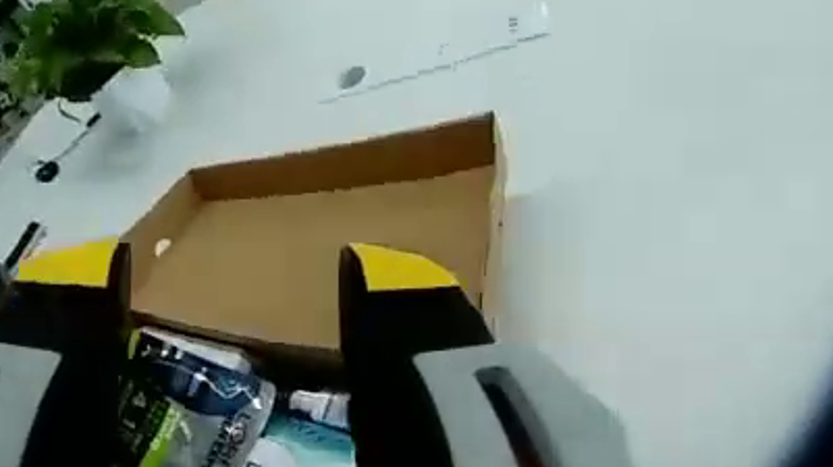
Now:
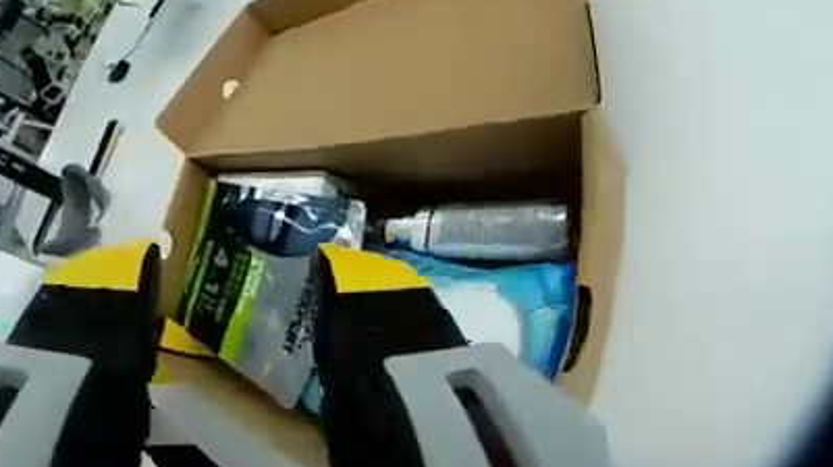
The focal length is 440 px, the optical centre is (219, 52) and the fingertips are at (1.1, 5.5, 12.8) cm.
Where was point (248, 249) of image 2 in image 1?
[166, 399]
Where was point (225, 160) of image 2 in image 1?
[150, 317]
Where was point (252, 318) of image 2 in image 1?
[166, 456]
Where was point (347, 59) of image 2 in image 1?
[275, 254]
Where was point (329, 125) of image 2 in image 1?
[249, 315]
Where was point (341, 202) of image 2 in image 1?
[254, 378]
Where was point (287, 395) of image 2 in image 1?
out of view
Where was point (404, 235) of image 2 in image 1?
[306, 406]
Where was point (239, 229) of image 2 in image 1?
[159, 380]
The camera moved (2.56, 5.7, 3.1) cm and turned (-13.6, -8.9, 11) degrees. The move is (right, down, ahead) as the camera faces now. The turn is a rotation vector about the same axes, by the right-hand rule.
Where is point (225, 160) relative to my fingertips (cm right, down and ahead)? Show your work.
In image 1: (150, 317)
Lens distortion: too large to triangulate
Estimated depth ~ 31.2 cm
Right of the camera ~ 0.4 cm
Down from the camera ~ 7.9 cm
From the fingertips = (right, down, depth) - fingertips = (0.4, 7.9, 31.2) - (1.1, 5.5, 12.8) = (-0.7, 2.4, 18.4) cm
Would closing now pinch that exact spot? no
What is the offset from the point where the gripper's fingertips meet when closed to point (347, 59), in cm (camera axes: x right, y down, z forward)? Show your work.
In image 1: (275, 254)
Lens distortion: too large to triangulate
Estimated depth ~ 28.3 cm
Right of the camera ~ 8.5 cm
Down from the camera ~ 0.4 cm
From the fingertips = (right, down, depth) - fingertips = (8.5, 0.4, 28.3) - (1.1, 5.5, 12.8) = (7.4, -5.1, 15.5) cm
Would closing now pinch that exact spot? no
